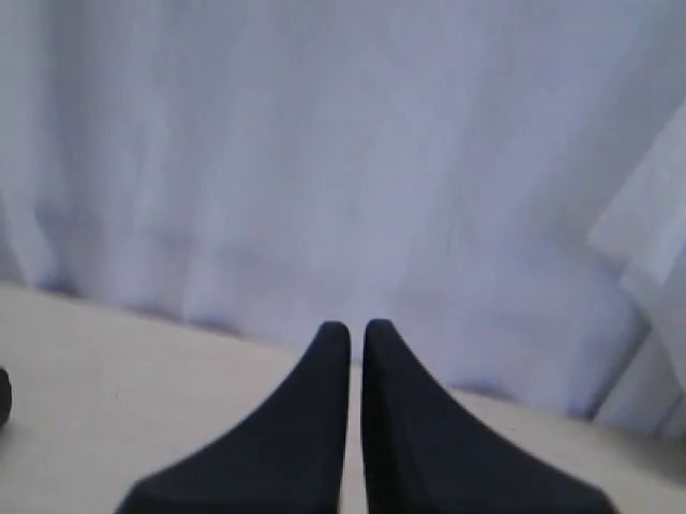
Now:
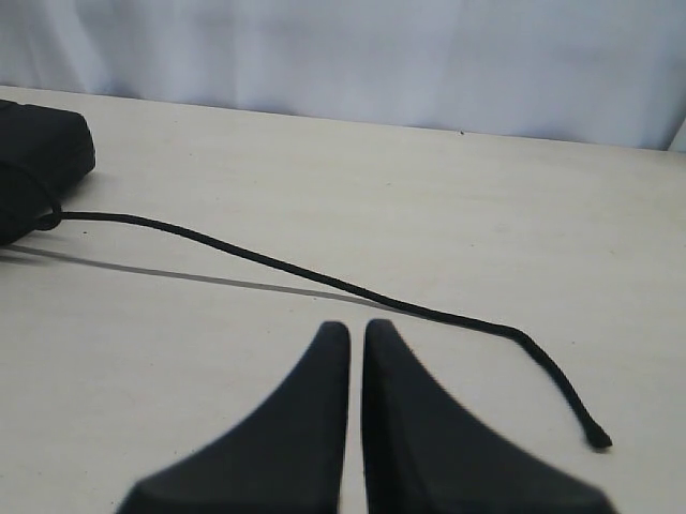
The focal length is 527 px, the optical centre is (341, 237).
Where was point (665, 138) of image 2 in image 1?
[590, 405]
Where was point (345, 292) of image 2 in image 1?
out of view
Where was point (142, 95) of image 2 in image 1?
[84, 293]
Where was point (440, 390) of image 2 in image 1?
on the gripper
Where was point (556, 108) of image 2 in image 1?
[491, 365]
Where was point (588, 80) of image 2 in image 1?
[522, 347]
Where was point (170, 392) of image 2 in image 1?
out of view
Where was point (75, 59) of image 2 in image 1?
[24, 250]
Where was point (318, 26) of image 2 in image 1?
[274, 262]
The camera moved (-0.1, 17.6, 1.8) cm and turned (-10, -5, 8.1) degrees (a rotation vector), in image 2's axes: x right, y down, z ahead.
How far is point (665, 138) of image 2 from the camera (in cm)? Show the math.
Same point in image 1: (590, 405)
Lens distortion: small
Corrected for the turn = (590, 405) rotated by (10, 5, -8.1) degrees = (654, 274)
Shift in y = 274 - 138 = 136 px
Pixels from centre = 274 - 237 = 37 px
Depth = (focal length * move down - pixels from centre * move ahead) / shift = (527 * 17.6 - 37 * 1.8) / 136 = (9275.2 - 66.6) / 136 = 9208.6 / 136 = 67.7 cm
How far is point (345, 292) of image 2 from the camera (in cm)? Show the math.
Same point in image 1: out of view, so can't triangulate
Depth ~ 41.6 cm
